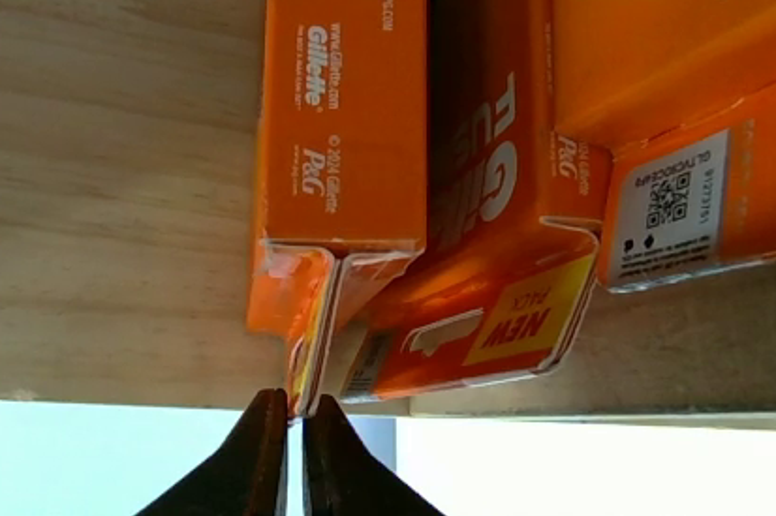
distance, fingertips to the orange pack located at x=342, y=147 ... 56 mm
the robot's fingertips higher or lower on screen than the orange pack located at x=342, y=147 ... lower
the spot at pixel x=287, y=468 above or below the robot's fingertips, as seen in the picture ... below
